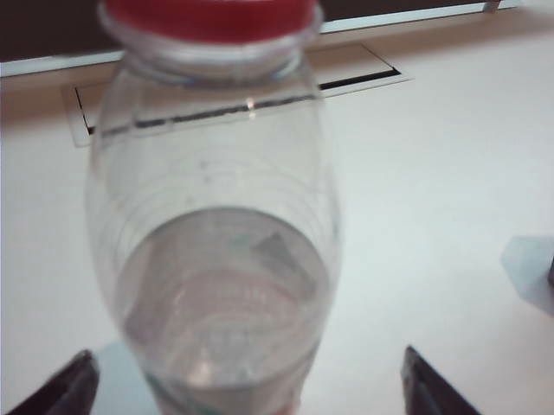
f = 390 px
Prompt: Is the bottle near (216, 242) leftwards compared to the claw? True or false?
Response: true

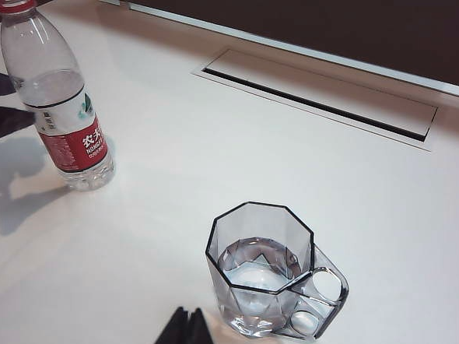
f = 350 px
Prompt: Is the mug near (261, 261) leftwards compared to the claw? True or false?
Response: false

